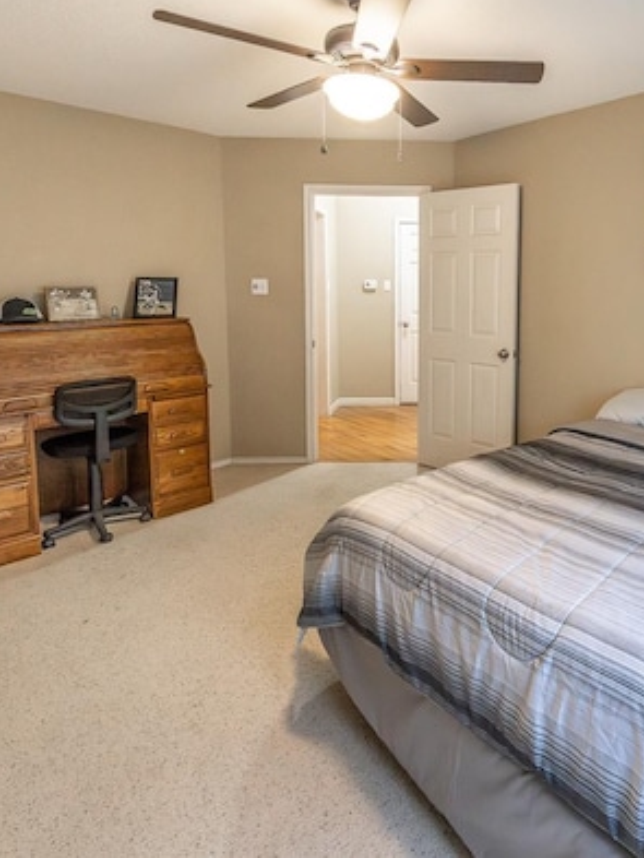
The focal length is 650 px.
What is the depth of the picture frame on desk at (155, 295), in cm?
418.4
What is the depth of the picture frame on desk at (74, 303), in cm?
378.3
